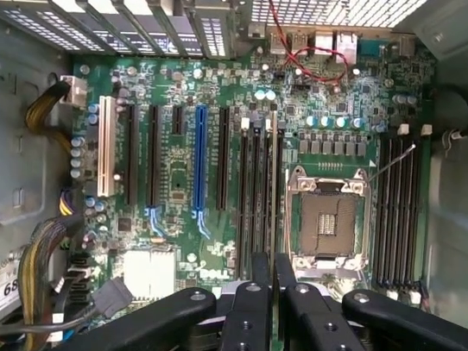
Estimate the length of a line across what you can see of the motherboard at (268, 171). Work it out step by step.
Real size ≈ 31.7 cm
Edges: (74, 184), (427, 162)
Apparent size = √((427 − 74)² + (184 − 162)²) = 354 px
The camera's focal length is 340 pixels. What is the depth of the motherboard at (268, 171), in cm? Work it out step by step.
Distance from the camera = focal length × real size / apparent size = 340 × 31.7 / 354 = 30.4 cm
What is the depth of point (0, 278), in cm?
22.7
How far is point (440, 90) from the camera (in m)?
0.290
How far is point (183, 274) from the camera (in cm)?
30.6
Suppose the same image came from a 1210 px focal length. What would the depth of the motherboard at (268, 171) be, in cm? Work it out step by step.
Distance from the camera = focal length × real size / apparent size = 1210 × 31.7 / 354 = 108.4 cm
